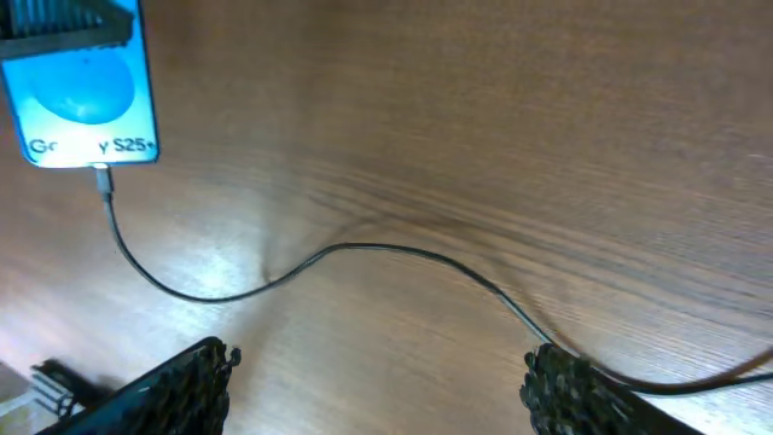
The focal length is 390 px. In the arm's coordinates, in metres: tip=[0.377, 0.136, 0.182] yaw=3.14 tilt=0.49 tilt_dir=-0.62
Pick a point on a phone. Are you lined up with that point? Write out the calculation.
Phone: at (79, 90)
Going straight down, the gripper lands at: (495, 229)
Gap right in the image ≈ -0.231 m
Gap up in the image ≈ 0.089 m
Image right, in the arm's axes = (cos(yaw), sin(yaw)) = (cos(3.14), sin(3.14)) = (-1.000, 0.002)
Image up, in the arm's axes = (-sin(yaw), cos(yaw)) = (-0.002, -1.000)
Move = gap right · image right + gap up · image up = -0.231 · (-1.000, 0.002) + 0.089 · (-0.002, -1.000) = (0.231, -0.089) m
Goal = tip + move = (0.377, 0.136) + (0.231, -0.089) = (0.608, 0.047) m
Length of the move = √(0.231² + (-0.089)²) = 0.248 m
Lined up (within 0.02 m)? 0.248 ≥ 0.02, so no
